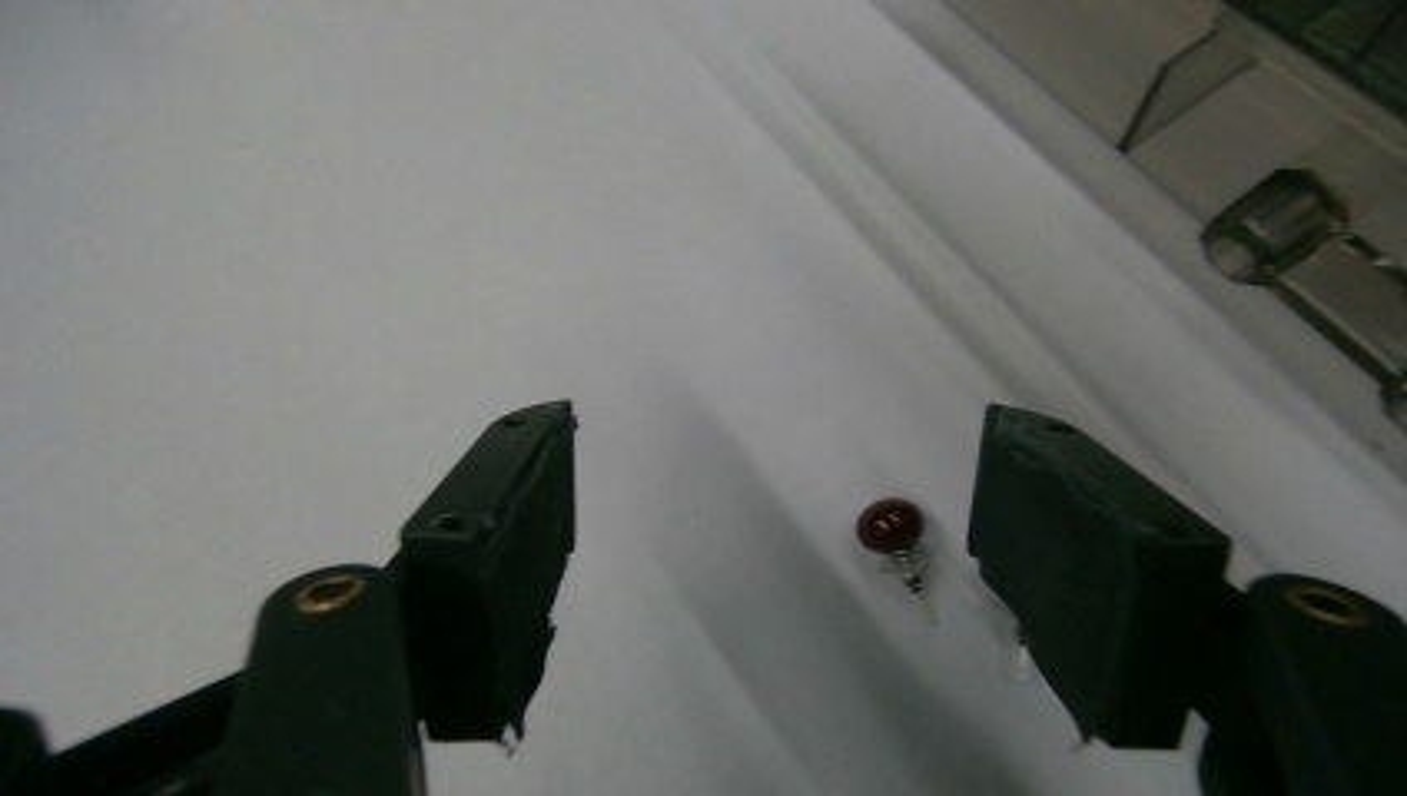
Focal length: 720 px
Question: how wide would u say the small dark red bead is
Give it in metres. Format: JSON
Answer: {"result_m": 0.011}

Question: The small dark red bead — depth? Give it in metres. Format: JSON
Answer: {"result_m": 0.123}

